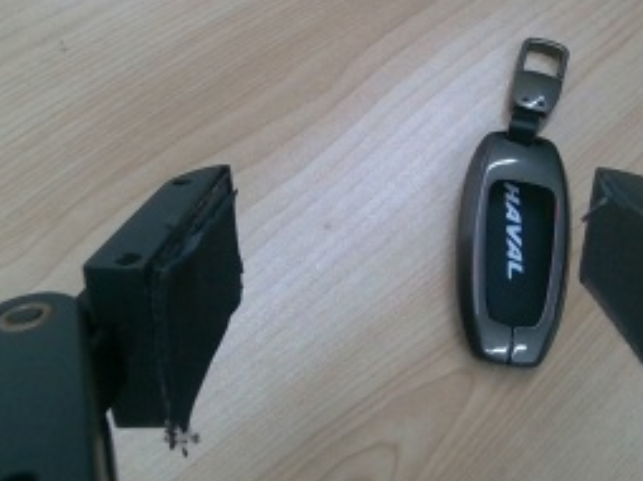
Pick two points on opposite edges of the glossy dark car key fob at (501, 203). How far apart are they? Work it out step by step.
Actual size ≈ 4.0 cm
Endpoints: (461, 203), (568, 203)
Size in the image = 568 - 461 = 107 px
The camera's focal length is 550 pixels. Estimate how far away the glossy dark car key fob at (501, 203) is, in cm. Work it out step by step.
Depth = focal length · actual size / size in the image = 550 · 4.0 / 107 = 20.6 cm
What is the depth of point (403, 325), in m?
0.20
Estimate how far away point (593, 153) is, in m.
0.24
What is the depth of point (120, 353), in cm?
7.5
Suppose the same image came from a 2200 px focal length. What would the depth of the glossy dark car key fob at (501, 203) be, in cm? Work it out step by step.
Depth = focal length · actual size / size in the image = 2200 · 4.0 / 107 = 82.2 cm
